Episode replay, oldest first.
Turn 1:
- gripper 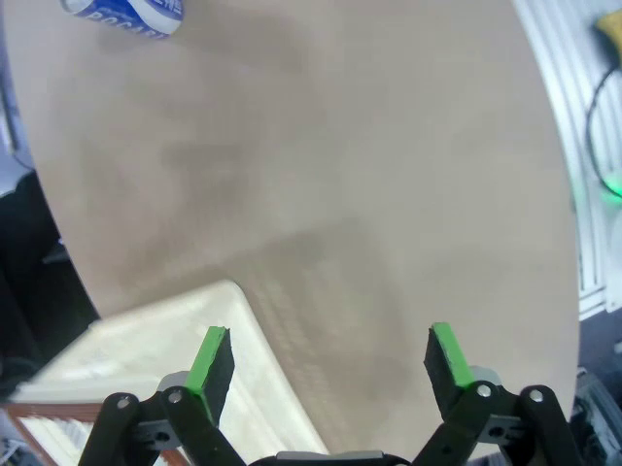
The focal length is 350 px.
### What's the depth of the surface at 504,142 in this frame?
29.0cm

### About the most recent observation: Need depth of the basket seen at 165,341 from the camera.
28.5cm

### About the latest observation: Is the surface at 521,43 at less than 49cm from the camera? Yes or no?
yes

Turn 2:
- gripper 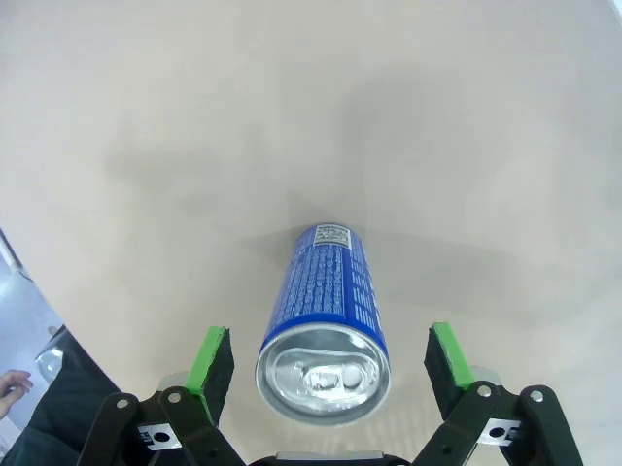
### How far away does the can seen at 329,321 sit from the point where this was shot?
12.3cm

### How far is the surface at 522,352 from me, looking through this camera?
26.7cm

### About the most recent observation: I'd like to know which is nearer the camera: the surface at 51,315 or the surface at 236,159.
the surface at 236,159

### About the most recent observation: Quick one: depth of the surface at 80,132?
23.3cm

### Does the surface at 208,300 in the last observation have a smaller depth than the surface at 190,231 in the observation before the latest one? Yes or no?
yes

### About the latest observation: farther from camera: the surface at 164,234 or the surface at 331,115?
the surface at 164,234

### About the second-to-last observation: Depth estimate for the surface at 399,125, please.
30.2cm

